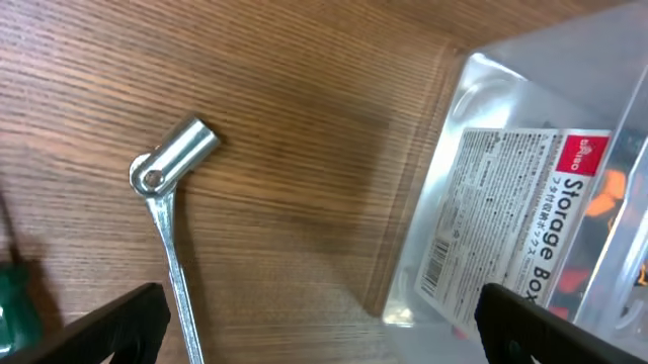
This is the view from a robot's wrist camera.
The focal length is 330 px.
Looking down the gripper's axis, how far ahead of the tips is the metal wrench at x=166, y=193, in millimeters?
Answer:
37
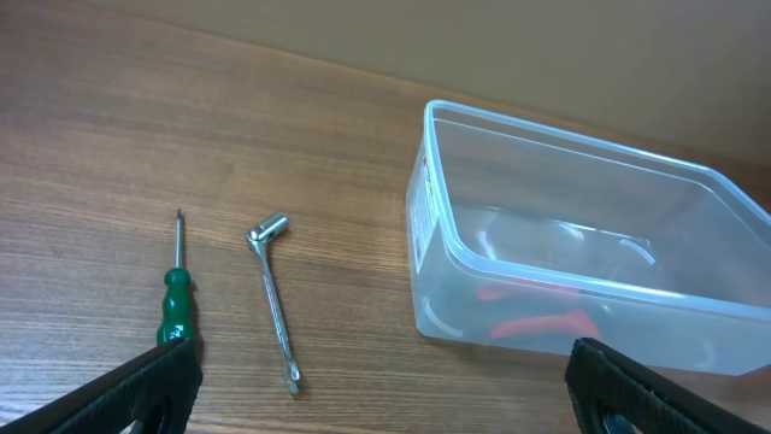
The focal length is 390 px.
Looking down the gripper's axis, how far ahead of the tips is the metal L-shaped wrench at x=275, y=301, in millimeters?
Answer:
143
